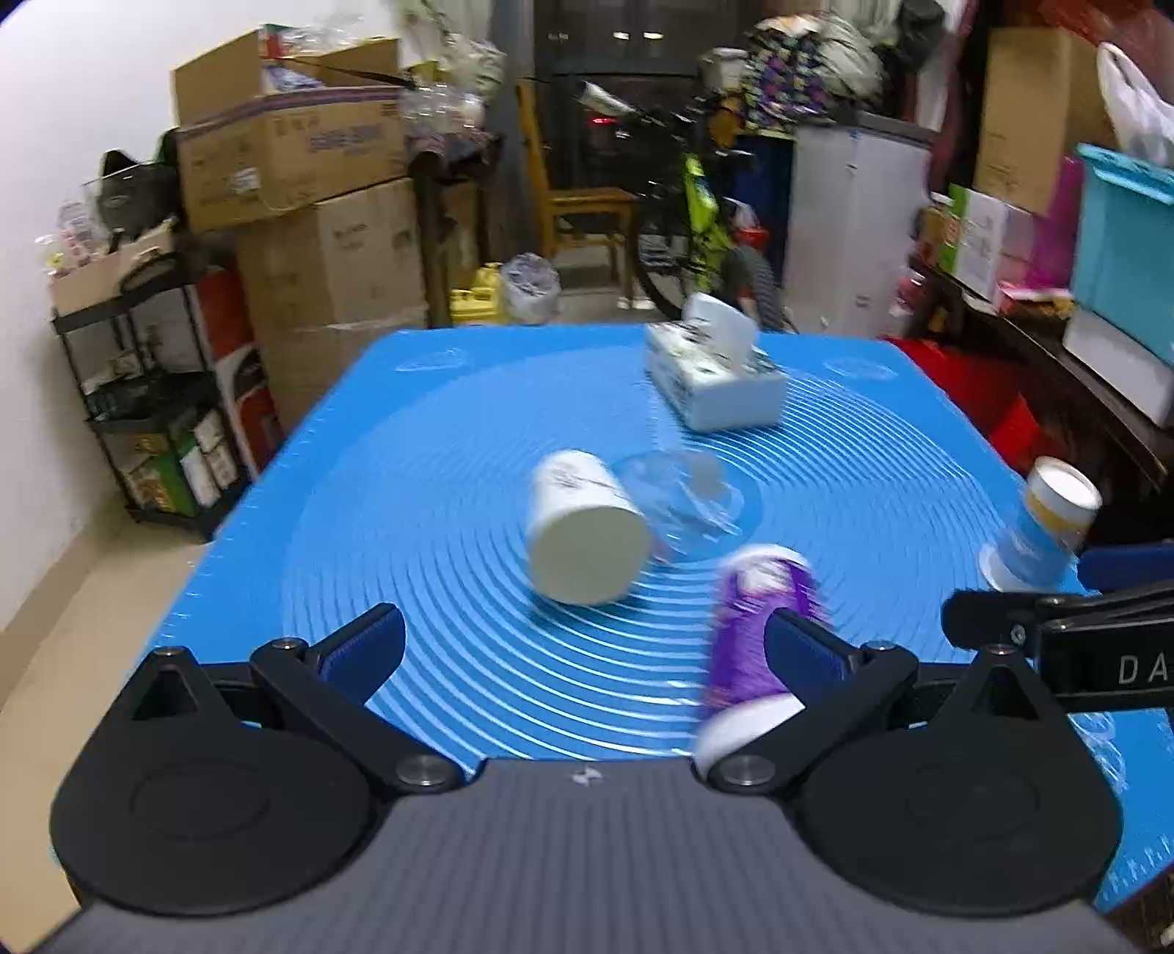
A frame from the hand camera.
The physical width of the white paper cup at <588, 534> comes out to 6.2 centimeters.
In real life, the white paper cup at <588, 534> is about 9.1 centimeters long.
